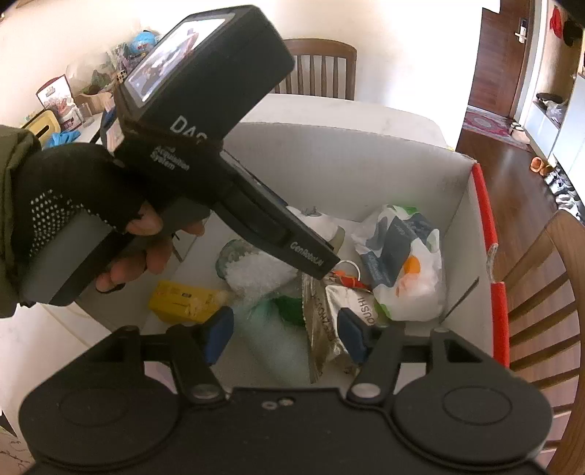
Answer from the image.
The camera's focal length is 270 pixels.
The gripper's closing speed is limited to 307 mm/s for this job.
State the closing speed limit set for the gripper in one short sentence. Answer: The gripper's closing speed limit is 307 mm/s.
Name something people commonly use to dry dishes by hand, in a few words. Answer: A tea towel
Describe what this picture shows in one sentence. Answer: A person's hand holds a black handheld device over an open white container of assorted packets and bags on a table, with wooden chairs and a doorway in the background.
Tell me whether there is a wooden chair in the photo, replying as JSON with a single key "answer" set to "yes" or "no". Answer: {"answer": "yes"}
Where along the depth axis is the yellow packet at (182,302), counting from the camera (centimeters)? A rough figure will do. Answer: 22 centimetres.
